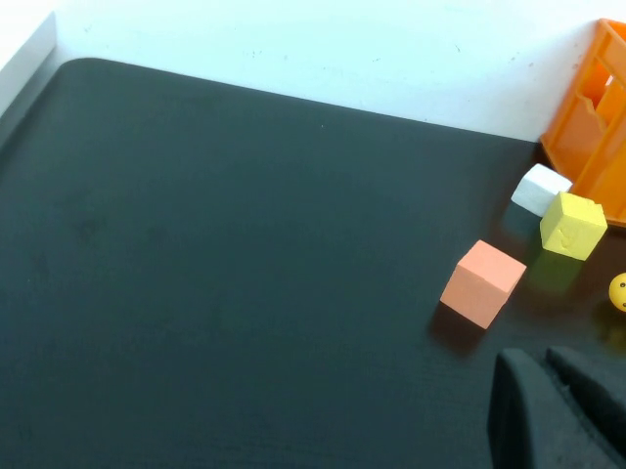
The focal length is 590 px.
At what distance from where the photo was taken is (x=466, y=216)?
50.9 cm

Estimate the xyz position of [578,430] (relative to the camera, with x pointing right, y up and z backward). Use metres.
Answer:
(0.037, -0.026, -0.082)

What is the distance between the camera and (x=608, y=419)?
0.087 m

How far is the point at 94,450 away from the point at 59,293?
10.9 centimetres

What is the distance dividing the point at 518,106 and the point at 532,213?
14.7cm

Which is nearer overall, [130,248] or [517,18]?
[130,248]

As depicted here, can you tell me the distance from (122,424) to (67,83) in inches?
14.52

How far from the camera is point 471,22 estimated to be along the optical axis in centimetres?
56.7

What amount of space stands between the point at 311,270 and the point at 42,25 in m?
0.369

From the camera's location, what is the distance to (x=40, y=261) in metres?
0.375

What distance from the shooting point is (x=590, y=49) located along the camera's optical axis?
576 mm

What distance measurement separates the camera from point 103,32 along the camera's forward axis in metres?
0.587

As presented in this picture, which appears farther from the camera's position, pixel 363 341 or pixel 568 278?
pixel 568 278

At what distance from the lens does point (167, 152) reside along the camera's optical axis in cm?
49.4

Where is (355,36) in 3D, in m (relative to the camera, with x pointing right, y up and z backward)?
(0.045, 0.202, -0.579)

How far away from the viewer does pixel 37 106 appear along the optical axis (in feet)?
1.679

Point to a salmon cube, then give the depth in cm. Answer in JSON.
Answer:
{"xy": [481, 282], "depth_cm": 39.0}

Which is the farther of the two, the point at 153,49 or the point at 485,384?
the point at 153,49
